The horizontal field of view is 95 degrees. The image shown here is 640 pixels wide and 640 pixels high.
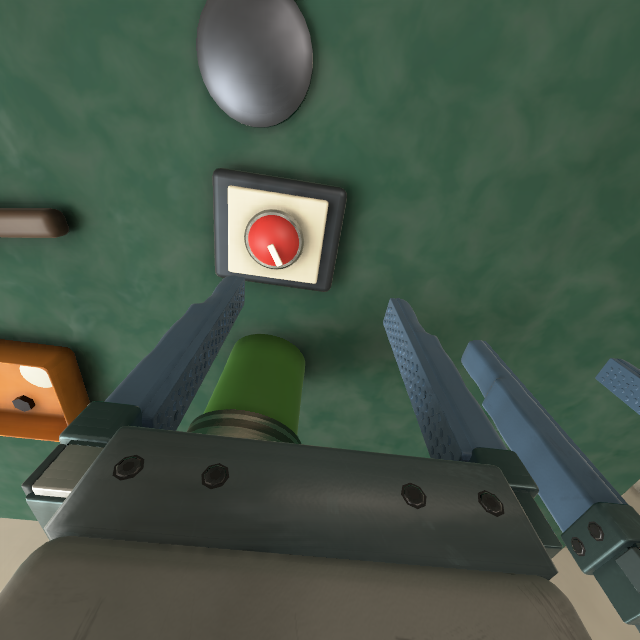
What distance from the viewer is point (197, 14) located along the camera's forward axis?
235mm

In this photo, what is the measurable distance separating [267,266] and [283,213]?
0.054 metres

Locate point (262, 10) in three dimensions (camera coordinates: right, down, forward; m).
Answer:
(-0.044, -0.237, 0.225)

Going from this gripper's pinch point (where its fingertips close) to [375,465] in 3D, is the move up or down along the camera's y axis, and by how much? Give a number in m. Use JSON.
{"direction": "down", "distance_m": 0.041}

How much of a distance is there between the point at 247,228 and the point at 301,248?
5.4cm

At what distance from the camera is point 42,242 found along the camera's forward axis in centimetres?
32.6

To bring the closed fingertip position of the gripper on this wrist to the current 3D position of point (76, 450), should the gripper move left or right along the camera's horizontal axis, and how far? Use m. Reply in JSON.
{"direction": "left", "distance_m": 0.049}

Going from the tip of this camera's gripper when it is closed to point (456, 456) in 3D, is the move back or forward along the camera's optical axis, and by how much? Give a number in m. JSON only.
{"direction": "back", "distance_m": 0.086}

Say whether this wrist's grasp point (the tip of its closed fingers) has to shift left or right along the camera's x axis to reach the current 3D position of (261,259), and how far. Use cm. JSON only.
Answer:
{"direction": "left", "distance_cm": 5.5}

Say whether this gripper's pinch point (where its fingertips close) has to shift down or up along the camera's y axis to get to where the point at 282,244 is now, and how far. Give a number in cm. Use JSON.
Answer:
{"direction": "up", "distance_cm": 5.9}

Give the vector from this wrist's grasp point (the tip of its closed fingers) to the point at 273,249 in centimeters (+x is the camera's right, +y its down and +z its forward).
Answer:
(-4.1, -5.4, 10.1)

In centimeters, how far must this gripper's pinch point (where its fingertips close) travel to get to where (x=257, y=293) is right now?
20.0

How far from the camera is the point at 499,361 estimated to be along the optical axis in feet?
0.525

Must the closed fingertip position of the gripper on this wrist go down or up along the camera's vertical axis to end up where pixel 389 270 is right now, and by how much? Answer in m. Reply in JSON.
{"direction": "up", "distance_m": 0.046}

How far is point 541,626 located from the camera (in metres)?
0.041

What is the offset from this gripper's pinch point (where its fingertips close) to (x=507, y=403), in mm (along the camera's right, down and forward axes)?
(88, 49, -32)

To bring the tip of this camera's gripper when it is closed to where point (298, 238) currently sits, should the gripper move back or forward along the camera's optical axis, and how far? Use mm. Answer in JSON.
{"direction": "forward", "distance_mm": 114}

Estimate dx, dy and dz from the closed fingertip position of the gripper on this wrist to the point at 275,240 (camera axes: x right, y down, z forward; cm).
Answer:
(-3.9, -6.2, 10.2)

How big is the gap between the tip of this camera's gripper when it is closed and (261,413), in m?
0.151

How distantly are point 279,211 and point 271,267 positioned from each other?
0.055 metres
